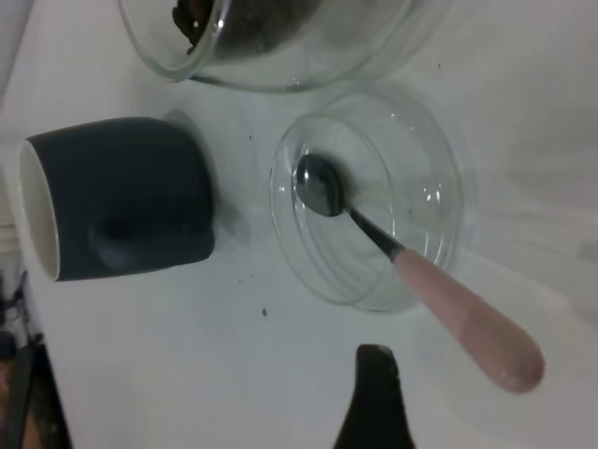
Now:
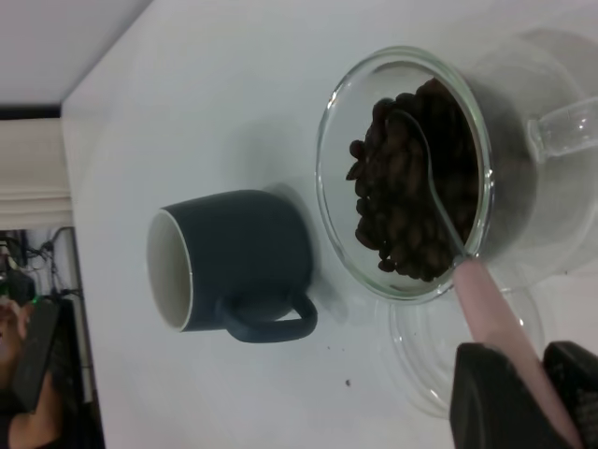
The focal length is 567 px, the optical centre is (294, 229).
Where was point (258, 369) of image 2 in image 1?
[188, 336]
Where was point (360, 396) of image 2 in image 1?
[278, 323]
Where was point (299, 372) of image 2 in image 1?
[222, 322]
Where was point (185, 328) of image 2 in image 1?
[61, 275]
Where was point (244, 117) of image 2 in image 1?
[127, 54]
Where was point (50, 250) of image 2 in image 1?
[21, 297]
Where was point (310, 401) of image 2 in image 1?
[237, 351]
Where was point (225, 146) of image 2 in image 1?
[118, 96]
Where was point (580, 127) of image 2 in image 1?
out of view
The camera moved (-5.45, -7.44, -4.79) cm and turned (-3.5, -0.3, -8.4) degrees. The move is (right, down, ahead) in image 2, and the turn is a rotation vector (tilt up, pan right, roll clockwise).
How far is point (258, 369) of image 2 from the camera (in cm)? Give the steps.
Match in image 1: (188, 336)
Lens distortion: small
Without the rotation = (188, 336) rotated by (3.5, 0.3, 8.4) degrees = (180, 284)
Disparity in y = 284 − 369 = -85 px
Pixels from centre = 284 − 229 = 55 px
Depth = (focal length × move down − pixels from centre × move ahead) / disparity = (567 × (-7.44) − 55 × (-4.79)) / (-85) = (-4218.48 − (-263.45)) / (-85) = -3955.03 / (-85) = 46.5 cm
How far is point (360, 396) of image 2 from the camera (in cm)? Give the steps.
Match in image 1: (278, 323)
Lens distortion: small
Without the rotation = (278, 323) rotated by (3.5, 0.3, 8.4) degrees = (270, 285)
Disparity in y = 285 − 396 = -111 px
Pixels from centre = 285 − 229 = 56 px
Depth = (focal length × move down − pixels from centre × move ahead) / disparity = (567 × (-7.44) − 56 × (-4.79)) / (-111) = (-4218.48 − (-268.24)) / (-111) = -3950.24 / (-111) = 35.6 cm
